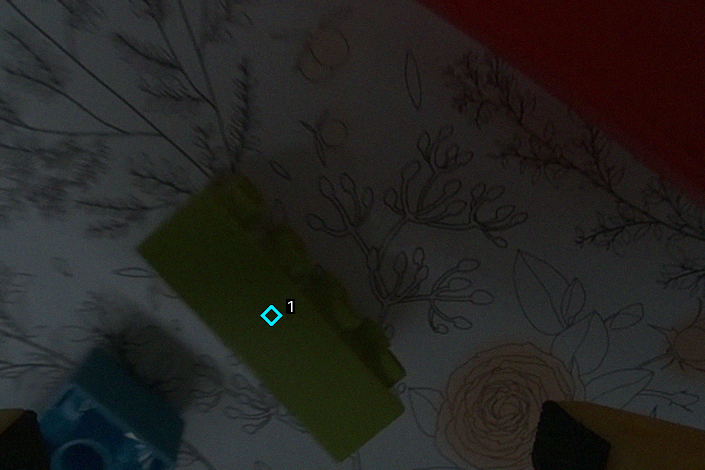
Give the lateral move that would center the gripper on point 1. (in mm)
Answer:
Something like 3 millimeters to the left.
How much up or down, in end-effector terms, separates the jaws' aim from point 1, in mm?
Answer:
Should be 3 millimeters up.
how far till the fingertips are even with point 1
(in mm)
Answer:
About 28 millimeters, forward only.
